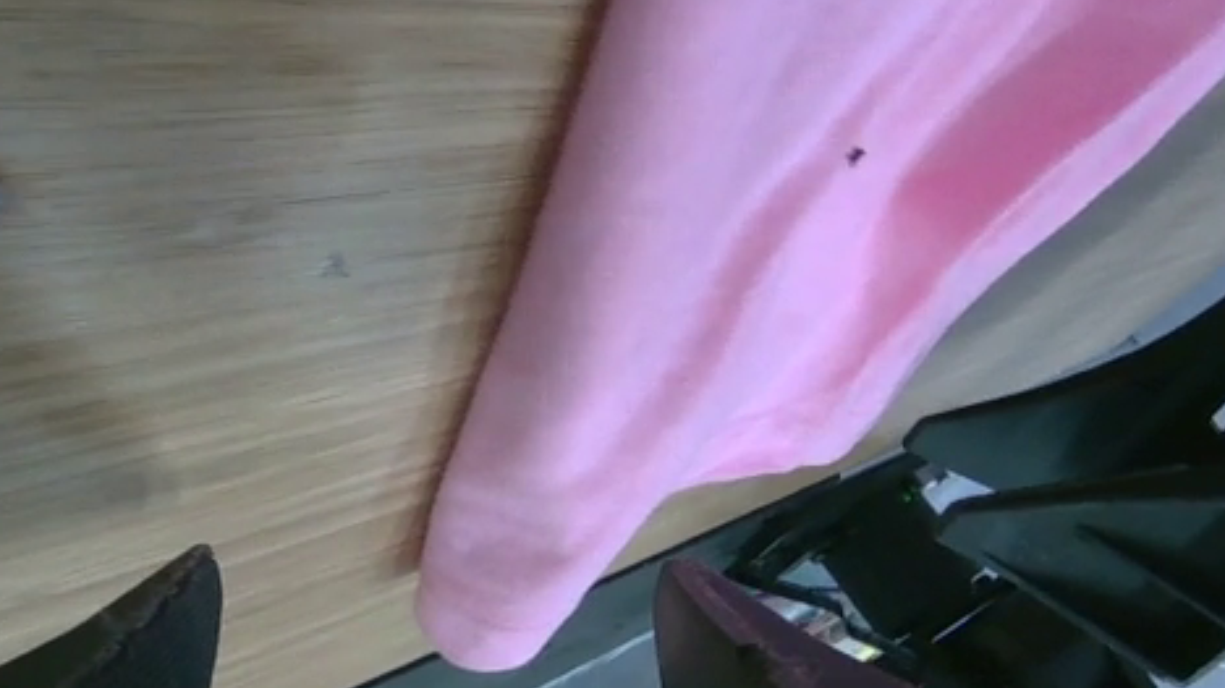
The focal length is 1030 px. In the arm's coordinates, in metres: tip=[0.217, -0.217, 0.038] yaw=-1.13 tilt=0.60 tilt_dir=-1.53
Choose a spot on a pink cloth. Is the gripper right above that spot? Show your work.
Pink cloth: at (982, 1)
Where the gripper would land: (341, 412)
Gap right in the image ≈ 0.105 m
Gap up in the image ≈ 0.039 m
Image right, in the arm's axes = (cos(yaw), sin(yaw)) = (cos(-1.13), sin(-1.13)) = (0.427, -0.904)
Image up, in the arm's axes = (-sin(yaw), cos(yaw)) = (0.904, 0.427)
Move = gap right * image right + gap up * image up = 0.105 * (0.427, -0.904) + 0.039 * (0.904, 0.427) = (0.080, -0.078) m
Target = tip + move = (0.217, -0.217) + (0.080, -0.078) = (0.297, -0.295) m
Distance to move = sqrt(0.080^2 + (-0.078)^2) = 0.112 m
Lined up (within 0.02 m)? 0.112 >= 0.02, so no
